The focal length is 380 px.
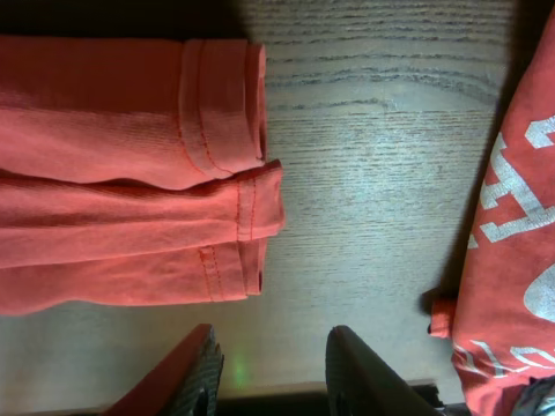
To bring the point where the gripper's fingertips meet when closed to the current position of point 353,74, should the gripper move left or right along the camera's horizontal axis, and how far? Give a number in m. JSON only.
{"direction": "right", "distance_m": 0.030}

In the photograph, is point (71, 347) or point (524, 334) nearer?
point (524, 334)

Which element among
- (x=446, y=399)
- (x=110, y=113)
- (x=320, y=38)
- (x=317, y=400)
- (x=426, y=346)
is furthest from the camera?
(x=446, y=399)

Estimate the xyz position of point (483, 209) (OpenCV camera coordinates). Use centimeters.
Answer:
(10.1, 0.1, 18.4)

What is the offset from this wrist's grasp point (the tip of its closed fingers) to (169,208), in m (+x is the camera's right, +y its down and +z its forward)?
(-0.039, -0.034, 0.048)

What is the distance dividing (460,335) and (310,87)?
0.634ft

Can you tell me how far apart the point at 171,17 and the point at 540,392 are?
0.324 m

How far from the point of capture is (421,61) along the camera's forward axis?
0.138m

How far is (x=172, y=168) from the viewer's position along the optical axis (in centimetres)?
12.1

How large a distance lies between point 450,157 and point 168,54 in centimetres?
12.9

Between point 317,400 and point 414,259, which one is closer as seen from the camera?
point 414,259

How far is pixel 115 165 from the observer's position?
12.0cm

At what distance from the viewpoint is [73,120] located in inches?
4.18

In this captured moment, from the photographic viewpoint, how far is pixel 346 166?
0.169 m

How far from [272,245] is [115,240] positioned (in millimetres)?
81

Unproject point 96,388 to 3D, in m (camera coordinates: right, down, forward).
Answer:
(-0.153, 0.153, 0.312)

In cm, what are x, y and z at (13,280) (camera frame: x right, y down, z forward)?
(-12.5, 3.4, 17.3)

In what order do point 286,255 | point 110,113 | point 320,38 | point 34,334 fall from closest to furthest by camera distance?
point 110,113 < point 320,38 < point 286,255 < point 34,334

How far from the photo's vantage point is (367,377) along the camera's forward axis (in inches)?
2.59

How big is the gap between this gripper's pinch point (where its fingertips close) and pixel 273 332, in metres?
0.183

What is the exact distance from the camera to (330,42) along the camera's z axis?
0.426 feet

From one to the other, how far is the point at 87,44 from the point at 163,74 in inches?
0.98

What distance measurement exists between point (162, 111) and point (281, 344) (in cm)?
22.4

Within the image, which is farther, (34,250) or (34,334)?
(34,334)

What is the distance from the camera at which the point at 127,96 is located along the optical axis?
4.12 inches

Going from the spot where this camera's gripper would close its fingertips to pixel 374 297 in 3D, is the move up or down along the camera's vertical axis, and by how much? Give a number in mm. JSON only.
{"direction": "down", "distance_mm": 24}

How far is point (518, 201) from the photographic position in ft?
0.564
